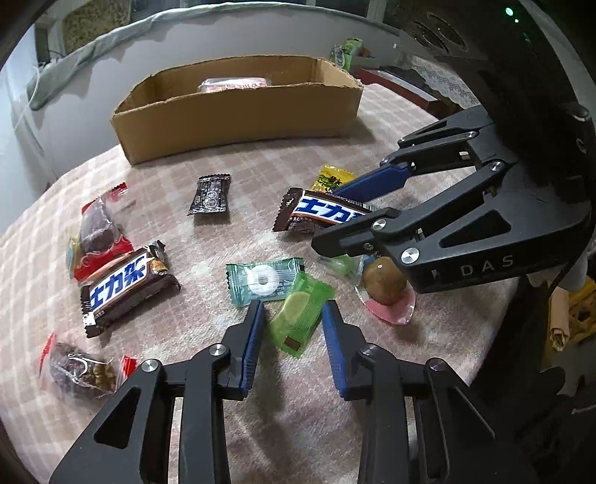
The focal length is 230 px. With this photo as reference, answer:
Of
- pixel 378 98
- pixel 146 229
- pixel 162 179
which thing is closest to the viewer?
pixel 146 229

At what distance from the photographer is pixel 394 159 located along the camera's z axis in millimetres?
130

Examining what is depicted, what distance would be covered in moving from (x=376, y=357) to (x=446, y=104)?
1317 millimetres

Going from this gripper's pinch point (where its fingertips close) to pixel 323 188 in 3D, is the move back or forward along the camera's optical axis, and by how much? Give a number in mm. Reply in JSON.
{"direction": "forward", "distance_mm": 45}

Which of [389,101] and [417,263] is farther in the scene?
[389,101]

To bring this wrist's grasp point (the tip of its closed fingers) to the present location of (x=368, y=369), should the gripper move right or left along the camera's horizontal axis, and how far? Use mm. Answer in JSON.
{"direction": "right", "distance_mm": 27}

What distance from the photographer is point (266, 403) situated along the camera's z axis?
98 millimetres

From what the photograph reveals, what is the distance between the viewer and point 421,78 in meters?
0.783

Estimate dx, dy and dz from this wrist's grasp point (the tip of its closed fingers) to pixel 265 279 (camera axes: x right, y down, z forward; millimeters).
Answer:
(-16, -16, 1)

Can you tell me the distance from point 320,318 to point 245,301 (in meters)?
0.044

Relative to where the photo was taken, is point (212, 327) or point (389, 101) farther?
point (389, 101)

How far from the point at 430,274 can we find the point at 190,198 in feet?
0.568

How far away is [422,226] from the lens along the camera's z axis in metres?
0.080

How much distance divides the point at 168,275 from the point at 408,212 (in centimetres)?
12.8

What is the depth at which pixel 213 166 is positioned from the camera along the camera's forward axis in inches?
7.64

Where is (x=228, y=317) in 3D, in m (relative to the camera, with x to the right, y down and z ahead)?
(-0.037, 0.040, 0.123)

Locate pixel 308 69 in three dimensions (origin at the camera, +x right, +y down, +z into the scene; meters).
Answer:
(0.023, -0.279, 0.279)

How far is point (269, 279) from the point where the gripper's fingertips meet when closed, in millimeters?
22

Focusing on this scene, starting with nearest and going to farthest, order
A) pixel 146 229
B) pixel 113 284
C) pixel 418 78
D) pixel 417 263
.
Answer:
pixel 417 263, pixel 113 284, pixel 146 229, pixel 418 78

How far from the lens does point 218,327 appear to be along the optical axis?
0.390 ft

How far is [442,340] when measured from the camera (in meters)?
0.120

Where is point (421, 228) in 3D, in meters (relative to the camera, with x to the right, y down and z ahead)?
(0.050, -0.008, 0.081)

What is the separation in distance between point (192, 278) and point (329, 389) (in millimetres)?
105

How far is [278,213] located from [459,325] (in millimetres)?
158

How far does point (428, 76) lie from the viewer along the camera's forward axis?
0.789m

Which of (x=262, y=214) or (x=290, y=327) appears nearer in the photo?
(x=290, y=327)

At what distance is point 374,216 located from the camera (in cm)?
10.4
